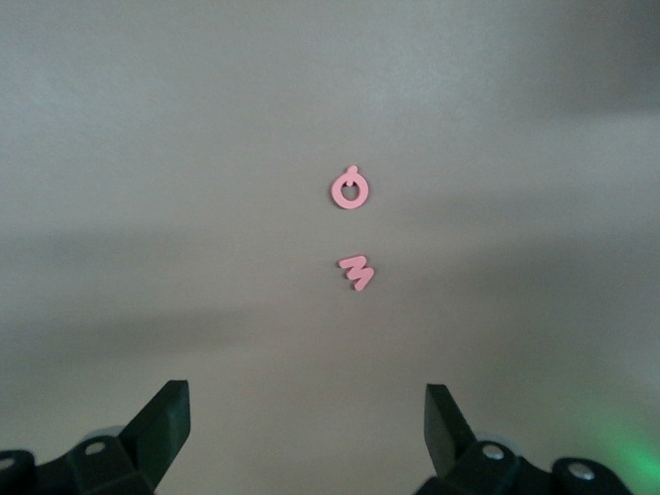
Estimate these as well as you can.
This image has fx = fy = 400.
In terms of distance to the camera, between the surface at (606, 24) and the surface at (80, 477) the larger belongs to the surface at (606, 24).
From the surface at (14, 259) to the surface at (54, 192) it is 2.8 inches.
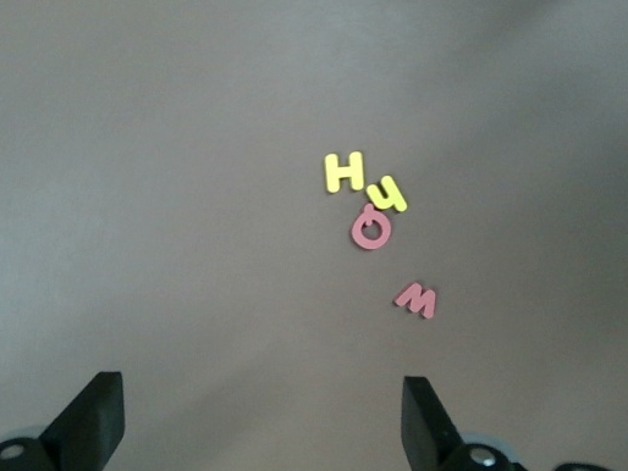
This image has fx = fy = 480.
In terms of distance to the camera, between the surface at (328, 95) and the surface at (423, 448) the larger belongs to the surface at (328, 95).
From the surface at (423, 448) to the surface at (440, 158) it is 12.4 inches.
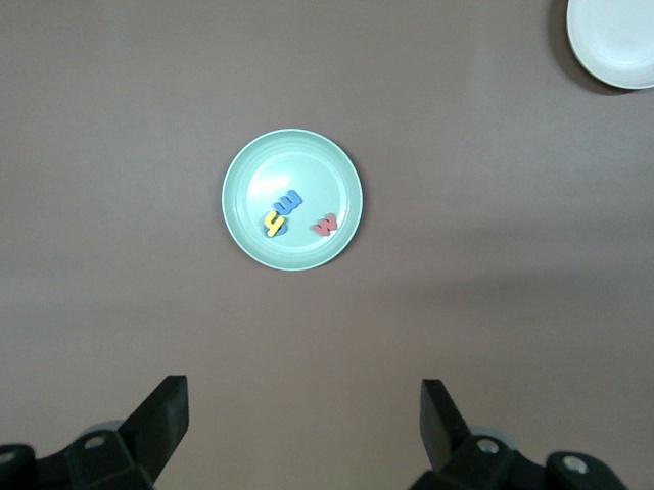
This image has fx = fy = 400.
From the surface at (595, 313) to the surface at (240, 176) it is 22.4 inches.
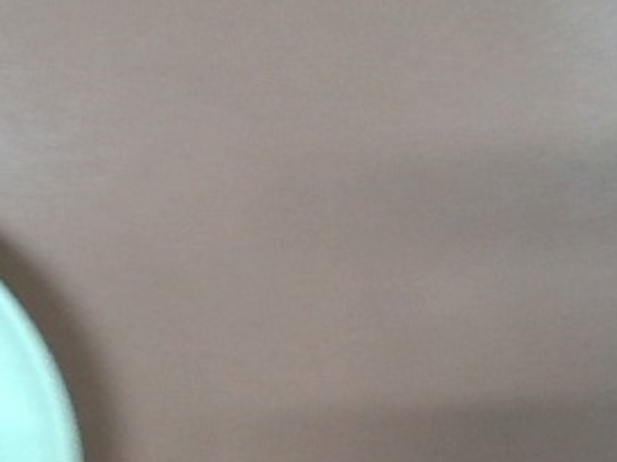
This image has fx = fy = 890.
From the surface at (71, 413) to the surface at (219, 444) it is 2.1 inches.
